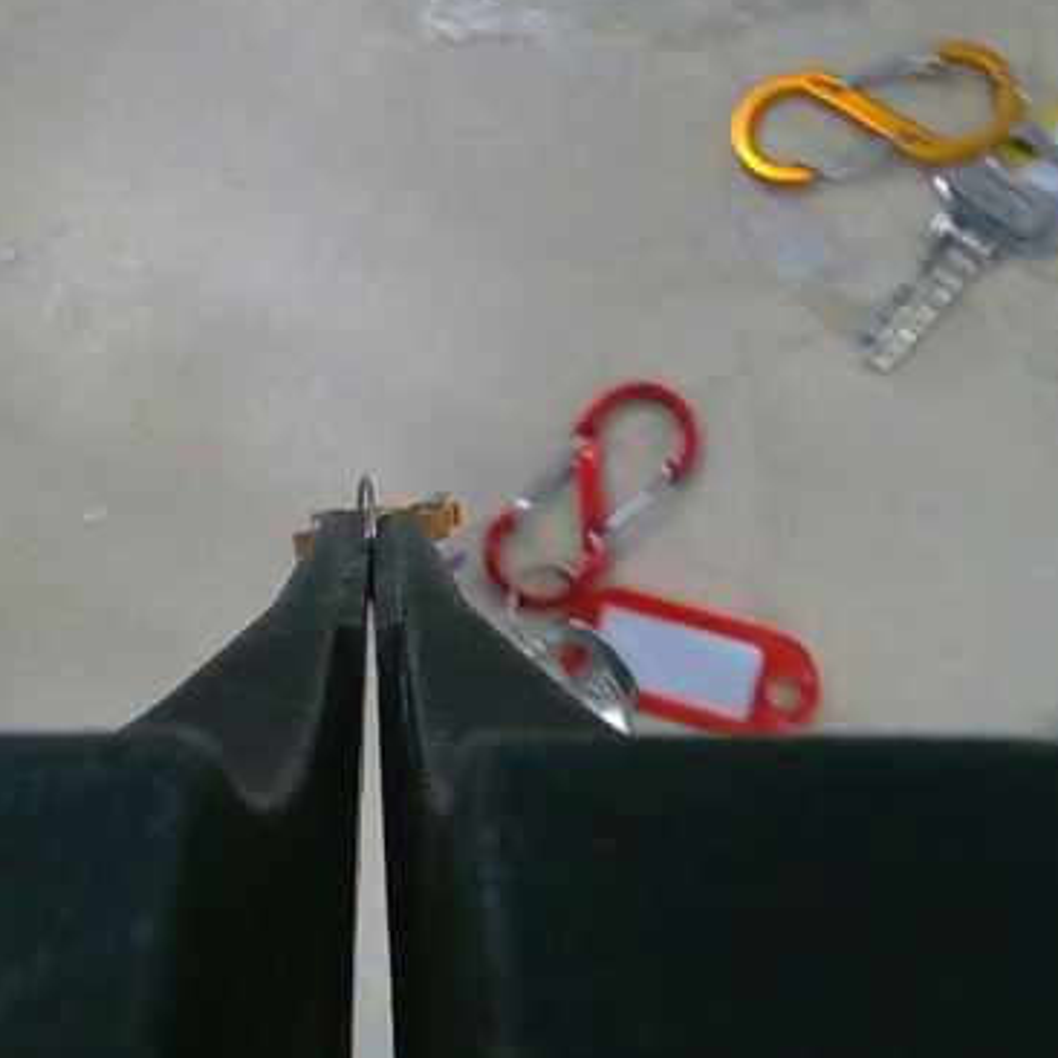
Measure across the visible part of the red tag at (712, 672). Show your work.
Actual span ~ 3.9 cm
Edge pixels: (609, 644), (819, 701)
Span in pixels = sqrt((819 - 609)**2 + (701 - 644)**2) = 218 px
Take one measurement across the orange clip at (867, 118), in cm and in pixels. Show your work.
Actual span ~ 5.2 cm
Edge pixels: (732, 145), (1016, 89)
Span in pixels = sqrt((1016 - 732)**2 + (145 - 89)**2) = 289 px
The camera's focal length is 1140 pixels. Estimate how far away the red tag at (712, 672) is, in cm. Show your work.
Distance from the camera = focal length * actual span / span in pixels = 1140 * 3.9 / 218 = 20.4 cm
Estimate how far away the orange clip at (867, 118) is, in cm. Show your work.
Distance from the camera = focal length * actual span / span in pixels = 1140 * 5.2 / 289 = 20.5 cm
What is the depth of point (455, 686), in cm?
8.7
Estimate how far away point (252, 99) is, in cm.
24.8
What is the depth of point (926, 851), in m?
0.032
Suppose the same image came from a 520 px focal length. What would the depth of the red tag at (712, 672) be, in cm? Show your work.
Distance from the camera = focal length * actual span / span in pixels = 520 * 3.9 / 218 = 9.3 cm
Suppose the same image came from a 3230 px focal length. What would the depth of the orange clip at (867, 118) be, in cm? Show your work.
Distance from the camera = focal length * actual span / span in pixels = 3230 * 5.2 / 289 = 58.1 cm
